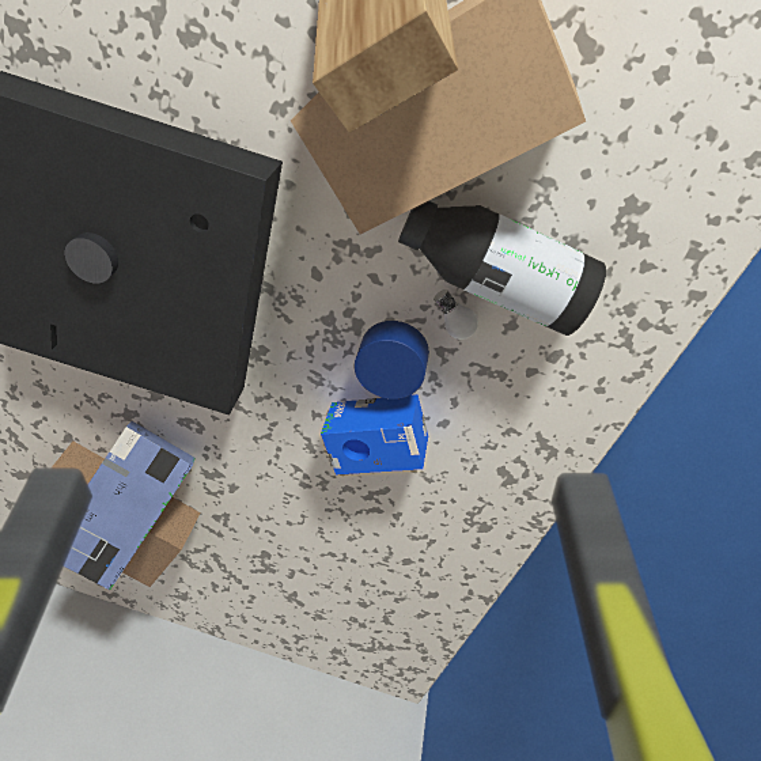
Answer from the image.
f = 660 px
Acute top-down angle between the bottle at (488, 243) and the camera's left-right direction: 22 deg
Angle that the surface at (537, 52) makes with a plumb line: 90 deg
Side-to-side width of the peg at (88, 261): 3cm
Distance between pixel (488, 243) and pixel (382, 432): 17cm
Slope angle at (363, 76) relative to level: 20 deg
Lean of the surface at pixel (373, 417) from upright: 0 deg
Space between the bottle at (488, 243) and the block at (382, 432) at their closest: 11cm
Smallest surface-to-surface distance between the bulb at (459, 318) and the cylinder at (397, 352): 2cm
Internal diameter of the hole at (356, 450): 2cm
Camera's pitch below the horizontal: 53 deg
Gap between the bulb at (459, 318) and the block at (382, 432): 7cm
